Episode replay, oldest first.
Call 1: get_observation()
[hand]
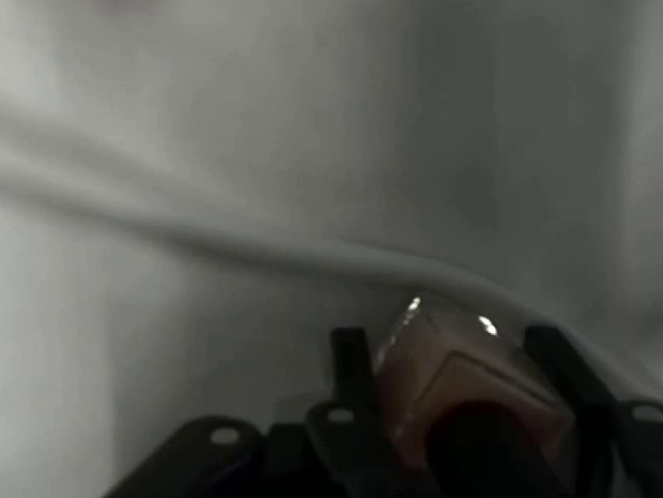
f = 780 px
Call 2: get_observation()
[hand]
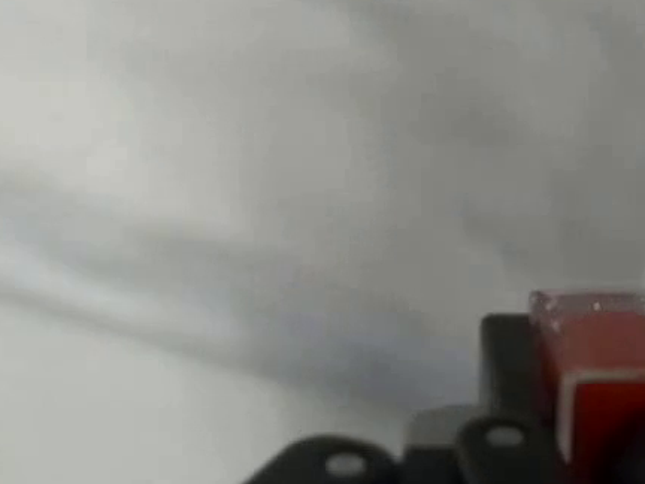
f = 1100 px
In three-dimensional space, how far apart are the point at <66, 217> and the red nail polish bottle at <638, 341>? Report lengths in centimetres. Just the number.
12.8
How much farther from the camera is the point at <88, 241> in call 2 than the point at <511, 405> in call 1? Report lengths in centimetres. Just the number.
8.7
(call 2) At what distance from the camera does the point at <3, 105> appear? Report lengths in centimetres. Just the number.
22.6
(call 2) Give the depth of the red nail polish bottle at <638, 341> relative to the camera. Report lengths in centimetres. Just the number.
14.7
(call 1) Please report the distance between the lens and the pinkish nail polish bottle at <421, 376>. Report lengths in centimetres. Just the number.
14.6
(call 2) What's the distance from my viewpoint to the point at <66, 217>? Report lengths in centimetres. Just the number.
23.1
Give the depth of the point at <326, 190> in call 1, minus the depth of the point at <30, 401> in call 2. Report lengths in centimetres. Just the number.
-7.5
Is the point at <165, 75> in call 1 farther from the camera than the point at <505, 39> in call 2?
Nope.
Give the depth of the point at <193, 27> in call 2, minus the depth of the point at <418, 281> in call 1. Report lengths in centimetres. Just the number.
4.0
